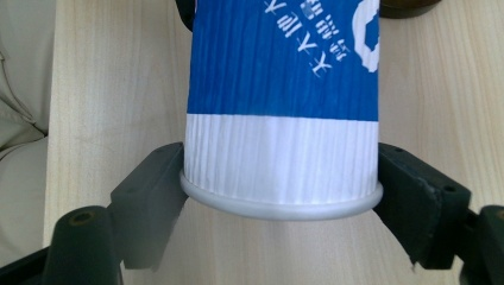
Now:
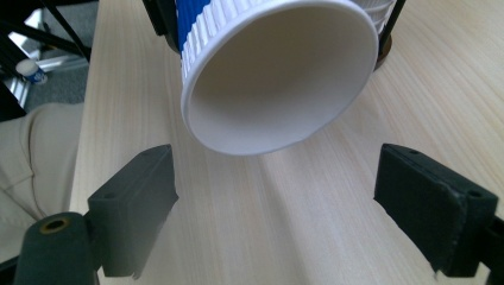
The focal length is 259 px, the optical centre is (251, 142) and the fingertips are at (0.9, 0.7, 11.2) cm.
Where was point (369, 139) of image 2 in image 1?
[389, 100]
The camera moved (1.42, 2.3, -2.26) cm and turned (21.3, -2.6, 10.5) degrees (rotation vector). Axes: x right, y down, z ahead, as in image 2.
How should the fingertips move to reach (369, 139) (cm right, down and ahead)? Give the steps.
In image 1: (389, 100)
Lens distortion: small
With the camera's turn undone = (389, 100) rotated by (-21.3, 2.6, -10.5) degrees = (402, 171)
Shift in x = 402 - 369 = 33 px
Pixels from centre = 402 - 251 = 151 px
Depth = (focal length * move right - pixels from centre * move ahead) / shift = (259 * 1.42 - 151 * (-2.26)) / 33 = (367.78 - (-341.26)) / 33 = 709.04 / 33 = 21.5 cm
Right of the camera = (x - centre x) * depth / focal length = (369 - 251) * 21.5 / 259 = 9.8 cm
Down from the camera = (y - centre y) * depth / focal length = (139 - 142) * 21.5 / 259 = -0.2 cm
Offset = (right, down, depth) - fingertips = (9.8, -0.2, 21.5) - (0.9, 0.7, 11.2) = (8.9, -0.9, 10.3) cm
Between the fingers? no
